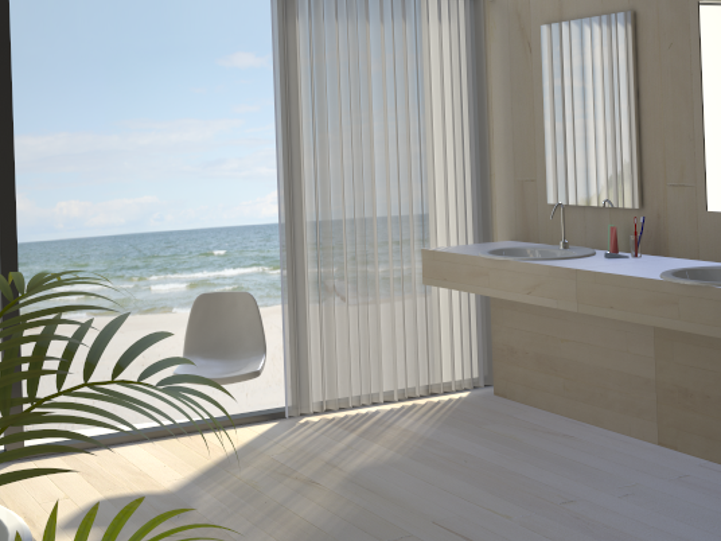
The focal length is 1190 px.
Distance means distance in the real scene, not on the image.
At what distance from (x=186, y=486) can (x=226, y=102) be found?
11.4 metres

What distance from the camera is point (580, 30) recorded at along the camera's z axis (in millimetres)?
5454

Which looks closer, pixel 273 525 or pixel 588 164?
pixel 273 525

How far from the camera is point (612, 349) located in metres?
5.32

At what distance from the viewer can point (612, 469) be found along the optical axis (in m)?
4.82

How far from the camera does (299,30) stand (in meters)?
5.63

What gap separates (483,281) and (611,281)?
0.89 m

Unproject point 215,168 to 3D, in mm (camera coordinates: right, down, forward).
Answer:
(-1929, -1351, 15818)

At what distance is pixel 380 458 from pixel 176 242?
36.3ft

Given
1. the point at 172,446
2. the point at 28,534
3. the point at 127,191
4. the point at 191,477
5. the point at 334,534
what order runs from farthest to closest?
the point at 127,191, the point at 172,446, the point at 191,477, the point at 334,534, the point at 28,534

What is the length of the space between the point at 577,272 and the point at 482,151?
1444mm

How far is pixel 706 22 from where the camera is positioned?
189 inches

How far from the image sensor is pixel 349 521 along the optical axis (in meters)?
4.30

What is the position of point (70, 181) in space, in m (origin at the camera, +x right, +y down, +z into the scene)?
(-3.75, -1.15, 15.33)

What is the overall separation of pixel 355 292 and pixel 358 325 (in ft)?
0.51

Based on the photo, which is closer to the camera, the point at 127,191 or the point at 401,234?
the point at 401,234

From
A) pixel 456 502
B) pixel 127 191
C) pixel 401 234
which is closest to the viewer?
pixel 456 502

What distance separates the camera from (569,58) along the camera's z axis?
5549 mm

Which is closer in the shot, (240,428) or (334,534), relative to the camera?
(334,534)

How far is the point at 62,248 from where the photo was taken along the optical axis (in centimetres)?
1538

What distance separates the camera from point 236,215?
1594cm

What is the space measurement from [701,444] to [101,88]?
11.8 meters

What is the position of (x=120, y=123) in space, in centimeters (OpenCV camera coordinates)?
(-314, -192, 1543)
